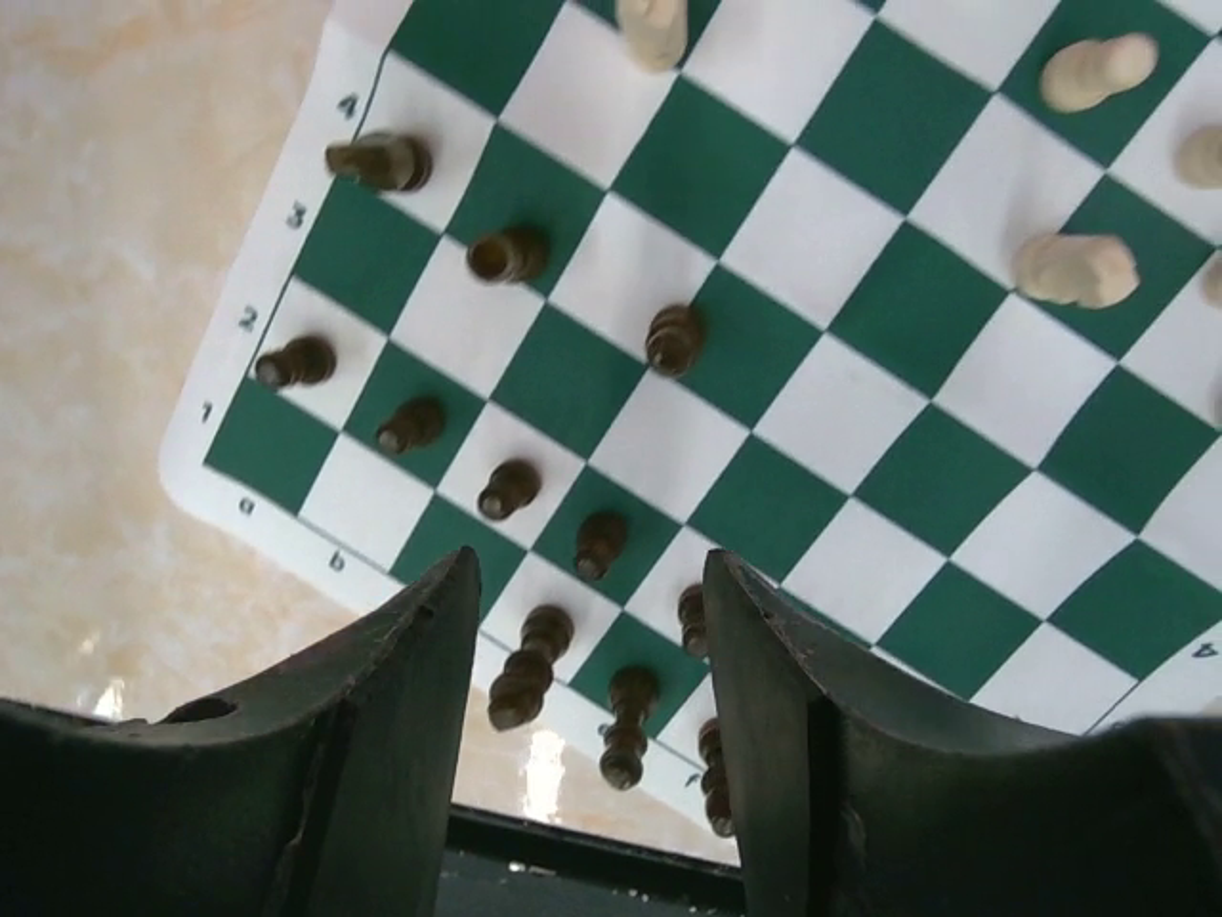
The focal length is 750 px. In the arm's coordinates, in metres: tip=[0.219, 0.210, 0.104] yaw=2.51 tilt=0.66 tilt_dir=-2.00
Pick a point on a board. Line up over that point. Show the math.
Board: at (969, 469)
Where the gripper would land: (640, 463)
Offset right in the picture ≈ 0.098 m
Offset up in the picture ≈ 0.003 m
Picture right, in the arm's axes = (cos(yaw), sin(yaw)) = (cos(2.51), sin(2.51)) = (-0.807, 0.590)
Picture up, in the arm's axes = (-sin(yaw), cos(yaw)) = (-0.590, -0.807)
Move = offset right × picture right + offset up × picture up = 0.098 × (-0.807, 0.590) + 0.003 × (-0.590, -0.807) = (-0.081, 0.055) m
New position = tip + move = (0.219, 0.210) + (-0.081, 0.055) = (0.138, 0.265) m
Distance to move = √((-0.081)² + 0.055²) = 0.098 m
Lined up already (within 0.02 m)? 0.098 ≥ 0.02, so no
